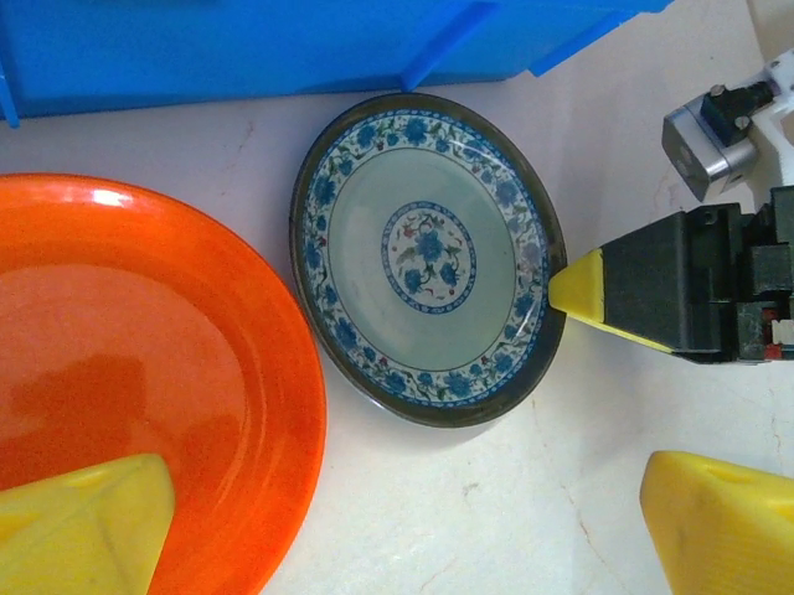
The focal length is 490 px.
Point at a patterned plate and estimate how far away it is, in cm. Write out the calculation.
Pixel: (426, 238)
Endpoints: (353, 108), (505, 410)
Span in pixels = sqrt((505 - 353)**2 + (410 - 108)**2) = 338 px
Actual span ~ 15.0 cm
Depth = focal length * actual span / span in pixels = 490 * 15.0 / 338 = 21.7 cm
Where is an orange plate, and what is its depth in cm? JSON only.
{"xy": [153, 335], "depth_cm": 16.2}
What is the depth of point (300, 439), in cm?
17.3
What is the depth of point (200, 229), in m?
0.164
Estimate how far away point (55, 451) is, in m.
0.143
